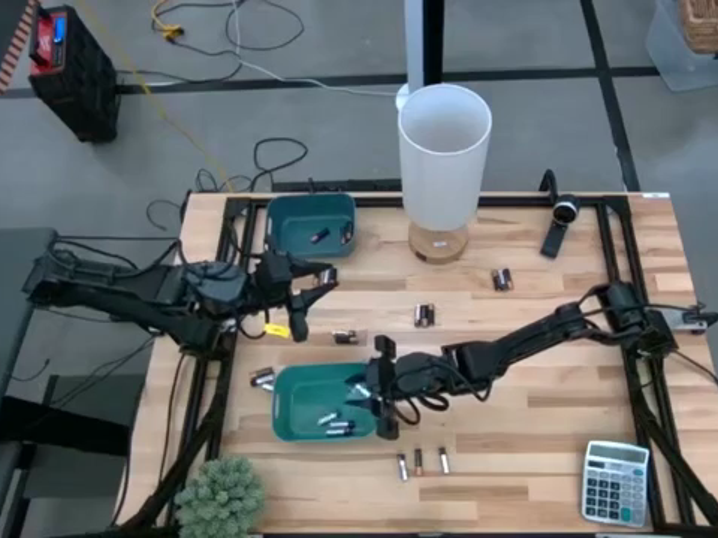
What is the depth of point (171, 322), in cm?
88.4
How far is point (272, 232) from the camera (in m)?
0.778
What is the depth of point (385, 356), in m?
0.871
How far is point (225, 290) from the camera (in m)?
0.647
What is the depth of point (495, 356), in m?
0.764
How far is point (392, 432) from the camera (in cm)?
80.0
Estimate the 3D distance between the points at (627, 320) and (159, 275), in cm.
69.2
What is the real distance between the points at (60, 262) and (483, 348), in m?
0.665
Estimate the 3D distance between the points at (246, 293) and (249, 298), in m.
0.008
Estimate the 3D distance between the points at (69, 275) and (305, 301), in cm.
34.9
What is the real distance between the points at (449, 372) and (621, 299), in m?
0.287
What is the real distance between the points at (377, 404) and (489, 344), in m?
0.227
